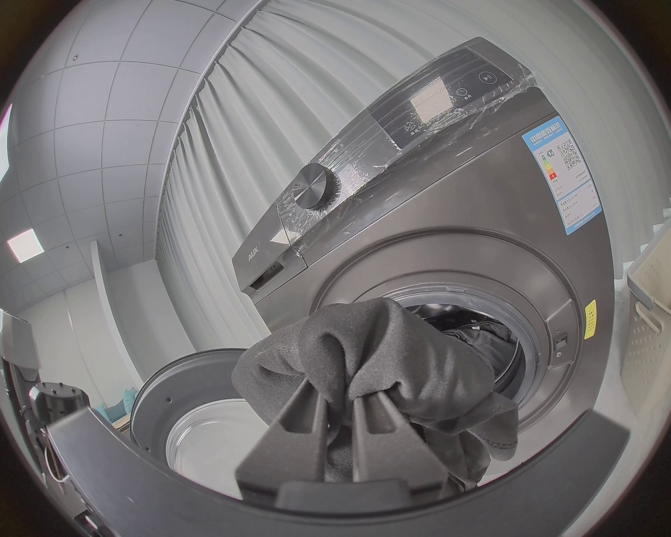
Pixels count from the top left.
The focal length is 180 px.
* **the spot at pixel (262, 305) depth estimate:** 378 millimetres.
* **distance between the spot at pixel (248, 274) and the spot at pixel (196, 155):** 1815 millimetres.
* **depth reading for the spot at pixel (258, 113):** 859 millimetres.
* **viewer distance to the spot at pixel (248, 274):** 355 millimetres.
* **the spot at pixel (460, 177) range from camera:** 148 millimetres.
